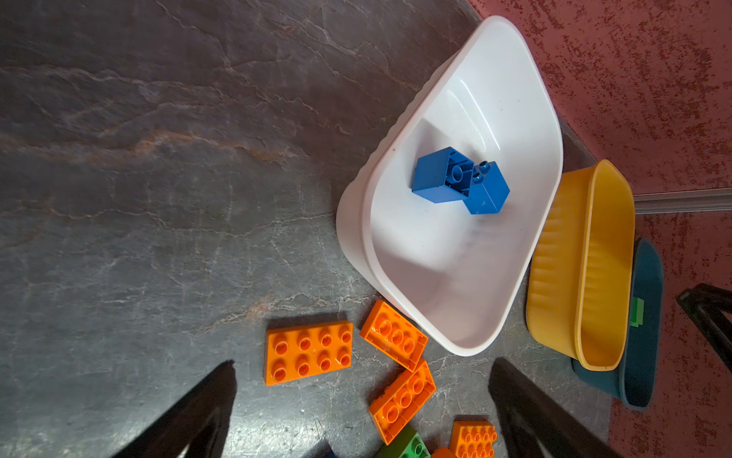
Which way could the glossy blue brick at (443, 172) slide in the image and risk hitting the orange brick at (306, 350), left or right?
left
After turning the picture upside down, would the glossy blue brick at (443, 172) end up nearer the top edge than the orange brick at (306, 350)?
no
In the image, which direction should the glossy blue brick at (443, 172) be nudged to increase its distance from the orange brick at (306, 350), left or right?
right
